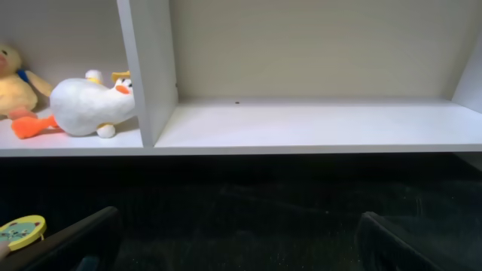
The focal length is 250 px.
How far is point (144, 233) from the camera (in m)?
0.31
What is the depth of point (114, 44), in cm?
41.3
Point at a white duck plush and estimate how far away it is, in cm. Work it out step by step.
Position in the image: (91, 108)
Endpoints: (73, 78), (73, 135)
Apparent span = 135 - 78 = 57 px
Actual span ~ 7.4 cm
Distance from the camera = focal length * actual span / apparent span = 250 * 7.4 / 57 = 32.5 cm
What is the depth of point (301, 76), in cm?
46.3
